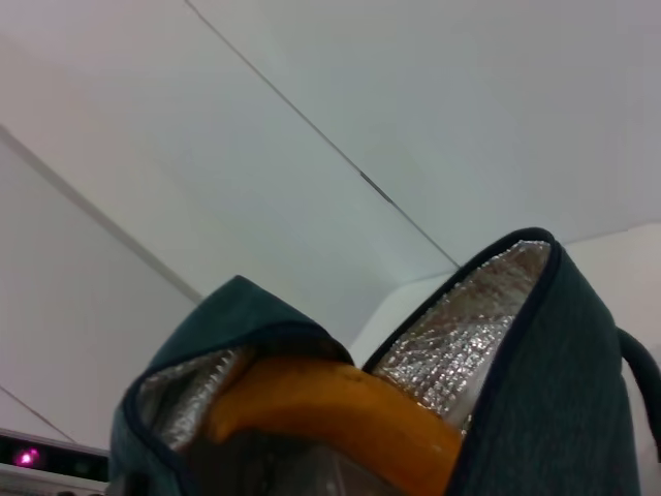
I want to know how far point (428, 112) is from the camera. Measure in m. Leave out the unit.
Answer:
0.492
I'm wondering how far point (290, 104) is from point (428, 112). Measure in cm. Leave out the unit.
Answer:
15.5
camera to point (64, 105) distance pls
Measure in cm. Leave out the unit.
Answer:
94.0
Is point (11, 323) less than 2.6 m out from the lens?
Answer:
Yes
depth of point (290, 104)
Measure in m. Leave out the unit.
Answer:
0.591
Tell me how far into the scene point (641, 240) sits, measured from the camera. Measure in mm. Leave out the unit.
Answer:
448
